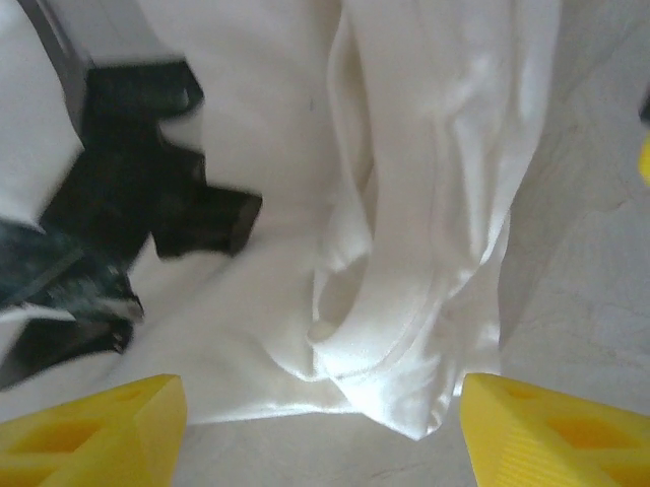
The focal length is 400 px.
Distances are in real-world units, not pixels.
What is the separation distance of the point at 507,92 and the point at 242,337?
0.146 meters

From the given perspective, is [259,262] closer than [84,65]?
No

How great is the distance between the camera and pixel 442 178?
14.0 cm

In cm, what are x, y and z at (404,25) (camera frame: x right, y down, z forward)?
(2.9, -7.4, 13.4)

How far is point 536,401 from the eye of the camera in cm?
7.4

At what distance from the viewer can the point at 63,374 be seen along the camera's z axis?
181 millimetres

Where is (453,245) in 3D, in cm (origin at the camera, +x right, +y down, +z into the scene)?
(4.7, 0.0, 14.1)

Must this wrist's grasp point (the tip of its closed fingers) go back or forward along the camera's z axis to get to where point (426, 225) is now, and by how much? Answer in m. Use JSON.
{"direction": "forward", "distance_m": 0.049}

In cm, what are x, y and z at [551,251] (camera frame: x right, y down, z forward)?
(13.1, 0.3, 22.2)

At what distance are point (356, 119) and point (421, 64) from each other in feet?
0.097

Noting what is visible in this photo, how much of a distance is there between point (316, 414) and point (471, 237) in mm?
126

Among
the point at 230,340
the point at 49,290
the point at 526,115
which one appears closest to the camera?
the point at 526,115

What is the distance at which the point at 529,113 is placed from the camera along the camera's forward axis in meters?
0.134

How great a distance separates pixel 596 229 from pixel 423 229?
14.8 centimetres

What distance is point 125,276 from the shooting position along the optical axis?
0.159m

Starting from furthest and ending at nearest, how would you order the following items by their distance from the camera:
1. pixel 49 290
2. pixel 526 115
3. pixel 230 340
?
pixel 230 340 → pixel 49 290 → pixel 526 115

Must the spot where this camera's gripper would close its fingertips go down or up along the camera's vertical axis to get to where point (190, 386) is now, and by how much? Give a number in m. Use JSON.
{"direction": "down", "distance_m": 0.030}

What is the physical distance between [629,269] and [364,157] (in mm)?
192

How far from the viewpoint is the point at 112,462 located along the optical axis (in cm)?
6.3

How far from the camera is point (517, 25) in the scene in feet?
0.433

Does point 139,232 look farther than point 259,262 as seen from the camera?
No

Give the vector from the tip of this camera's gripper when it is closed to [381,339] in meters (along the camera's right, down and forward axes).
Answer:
(0.022, 0.000, 0.054)

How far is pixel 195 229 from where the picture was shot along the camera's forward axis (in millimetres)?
161

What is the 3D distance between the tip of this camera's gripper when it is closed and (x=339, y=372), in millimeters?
73

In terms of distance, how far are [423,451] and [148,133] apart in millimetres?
215

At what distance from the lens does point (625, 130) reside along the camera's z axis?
22.0cm
